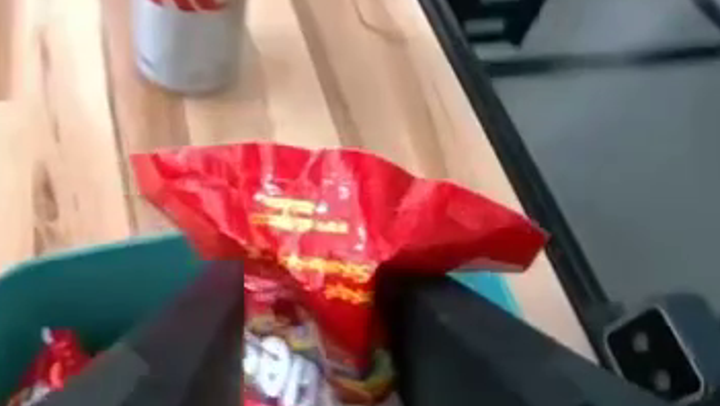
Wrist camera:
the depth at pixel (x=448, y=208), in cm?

Roughly 9.9 cm from the viewpoint.

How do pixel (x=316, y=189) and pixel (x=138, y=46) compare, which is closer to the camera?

pixel (x=316, y=189)

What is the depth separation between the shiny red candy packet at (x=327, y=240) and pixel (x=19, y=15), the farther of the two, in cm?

The gap is 30.3 cm.

